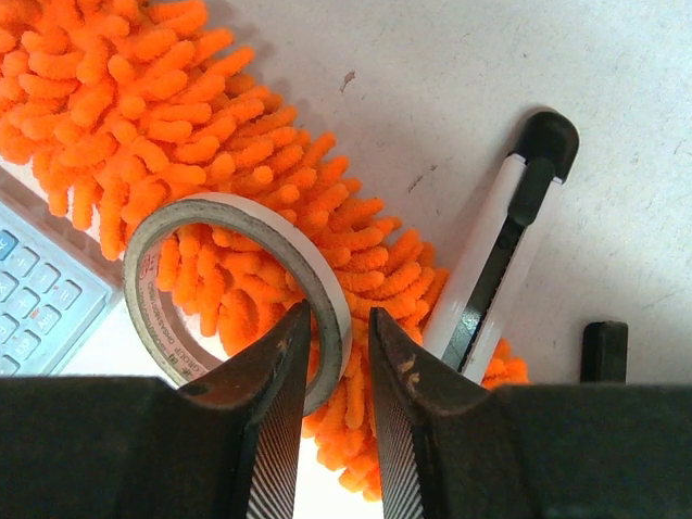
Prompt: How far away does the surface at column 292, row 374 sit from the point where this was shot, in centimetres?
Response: 9.8

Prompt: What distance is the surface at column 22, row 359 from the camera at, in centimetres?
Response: 17.1

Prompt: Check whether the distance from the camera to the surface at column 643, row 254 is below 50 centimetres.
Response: yep

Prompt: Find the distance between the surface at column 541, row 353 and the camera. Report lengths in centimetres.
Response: 20.2

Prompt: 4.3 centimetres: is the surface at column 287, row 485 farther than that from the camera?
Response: yep

